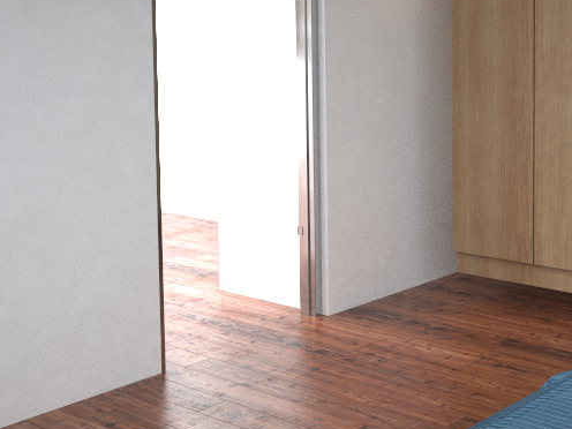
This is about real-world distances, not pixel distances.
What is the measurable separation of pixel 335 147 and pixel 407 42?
0.71 meters

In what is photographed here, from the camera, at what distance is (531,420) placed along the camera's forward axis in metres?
2.57

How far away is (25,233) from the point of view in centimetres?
343

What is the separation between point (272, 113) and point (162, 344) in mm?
1251

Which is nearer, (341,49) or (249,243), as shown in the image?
(341,49)

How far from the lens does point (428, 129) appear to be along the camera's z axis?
196 inches

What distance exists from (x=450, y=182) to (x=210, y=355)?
5.64 feet

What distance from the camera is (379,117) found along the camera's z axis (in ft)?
15.4

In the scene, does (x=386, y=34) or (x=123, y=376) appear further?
(x=386, y=34)

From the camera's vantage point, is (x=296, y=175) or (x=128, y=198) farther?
(x=296, y=175)

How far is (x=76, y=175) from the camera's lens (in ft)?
11.6

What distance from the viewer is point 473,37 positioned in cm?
450

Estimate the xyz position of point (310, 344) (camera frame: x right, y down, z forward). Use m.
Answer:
(0.11, 0.52, 4.20)

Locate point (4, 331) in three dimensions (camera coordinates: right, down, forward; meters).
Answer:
(-0.91, 0.37, 3.42)

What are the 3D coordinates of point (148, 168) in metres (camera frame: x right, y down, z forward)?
(-0.50, -0.17, 3.75)

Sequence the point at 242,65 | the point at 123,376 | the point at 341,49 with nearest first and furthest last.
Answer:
the point at 123,376 → the point at 341,49 → the point at 242,65

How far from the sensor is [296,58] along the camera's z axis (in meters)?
4.43

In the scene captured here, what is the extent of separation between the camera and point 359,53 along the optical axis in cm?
453

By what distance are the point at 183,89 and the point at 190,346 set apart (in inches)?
119

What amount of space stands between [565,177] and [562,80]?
1.38 feet

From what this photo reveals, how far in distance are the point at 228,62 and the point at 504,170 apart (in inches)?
55.3

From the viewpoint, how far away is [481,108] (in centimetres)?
453

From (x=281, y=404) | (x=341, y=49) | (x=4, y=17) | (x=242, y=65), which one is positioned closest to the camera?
(x=4, y=17)
